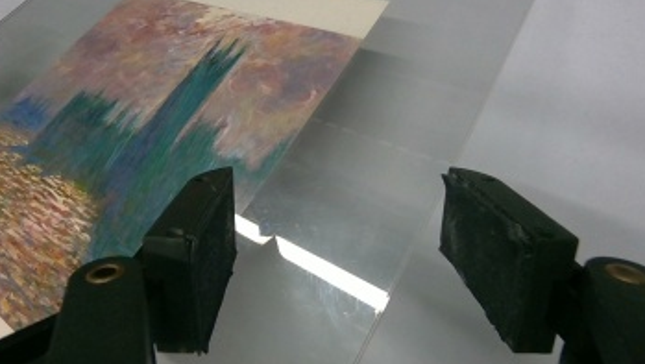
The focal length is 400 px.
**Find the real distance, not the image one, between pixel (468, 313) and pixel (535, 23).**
4.5 inches

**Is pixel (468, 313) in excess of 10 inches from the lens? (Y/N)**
N

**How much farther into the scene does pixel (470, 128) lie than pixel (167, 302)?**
3.2 inches

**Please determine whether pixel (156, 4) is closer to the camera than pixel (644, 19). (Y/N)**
N

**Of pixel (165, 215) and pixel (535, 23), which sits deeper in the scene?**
pixel (535, 23)

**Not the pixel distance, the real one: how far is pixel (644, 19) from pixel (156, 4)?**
7.9 inches

